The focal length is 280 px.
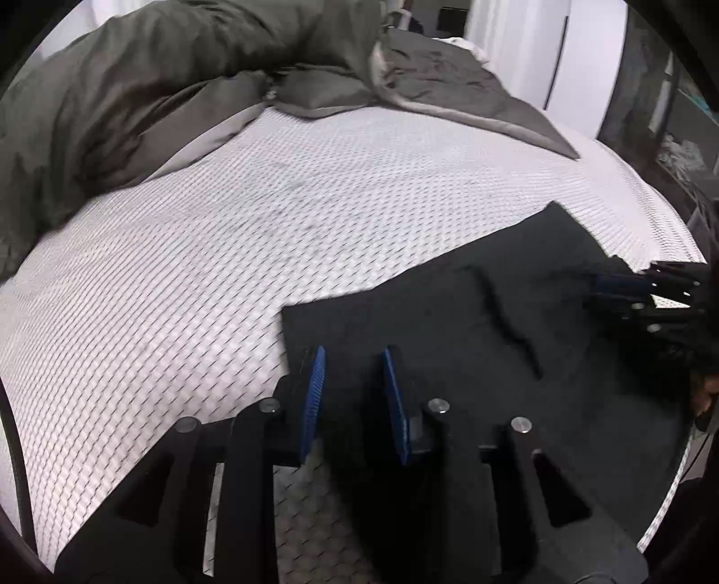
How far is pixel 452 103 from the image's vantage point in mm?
499

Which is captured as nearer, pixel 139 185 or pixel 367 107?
pixel 139 185

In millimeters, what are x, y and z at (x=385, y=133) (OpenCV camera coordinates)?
(53, -250, 408)

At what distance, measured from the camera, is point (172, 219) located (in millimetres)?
261

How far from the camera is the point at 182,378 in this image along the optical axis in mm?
156

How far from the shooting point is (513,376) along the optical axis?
14.3 centimetres

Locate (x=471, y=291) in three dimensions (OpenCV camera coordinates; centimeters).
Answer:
(8.1, 0.4, 18.0)

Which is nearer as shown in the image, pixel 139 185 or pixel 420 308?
pixel 420 308

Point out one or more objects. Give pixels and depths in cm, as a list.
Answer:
- black fabric pants (472,342): 15.8 cm
- white textured mattress cover (225,234): 24.6 cm

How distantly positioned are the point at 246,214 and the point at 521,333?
267mm

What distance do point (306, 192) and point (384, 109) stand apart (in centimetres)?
35.7

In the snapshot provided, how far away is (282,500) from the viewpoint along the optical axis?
0.360 ft

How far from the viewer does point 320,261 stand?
0.744ft

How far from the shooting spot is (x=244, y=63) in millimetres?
423

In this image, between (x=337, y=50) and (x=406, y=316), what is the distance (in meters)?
0.61

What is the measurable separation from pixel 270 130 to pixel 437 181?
298 mm

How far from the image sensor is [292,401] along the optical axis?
82mm

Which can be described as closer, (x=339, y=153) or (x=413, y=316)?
(x=413, y=316)
